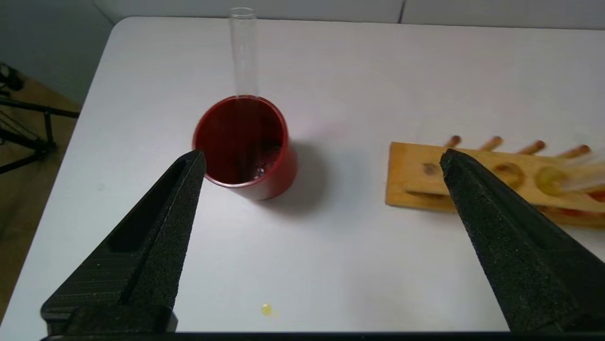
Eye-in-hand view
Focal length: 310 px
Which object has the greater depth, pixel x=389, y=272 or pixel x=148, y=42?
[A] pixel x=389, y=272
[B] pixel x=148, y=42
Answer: [B]
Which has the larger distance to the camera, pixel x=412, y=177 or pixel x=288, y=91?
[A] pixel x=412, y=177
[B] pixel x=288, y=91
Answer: [B]
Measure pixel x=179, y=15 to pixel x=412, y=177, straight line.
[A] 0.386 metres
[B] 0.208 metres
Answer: [A]
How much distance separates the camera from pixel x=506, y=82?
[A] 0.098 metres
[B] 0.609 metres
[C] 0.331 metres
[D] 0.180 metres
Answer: [C]
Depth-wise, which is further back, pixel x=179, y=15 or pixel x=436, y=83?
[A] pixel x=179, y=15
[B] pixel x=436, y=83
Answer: [A]
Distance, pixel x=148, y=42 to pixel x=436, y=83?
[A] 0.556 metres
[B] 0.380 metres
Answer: [B]
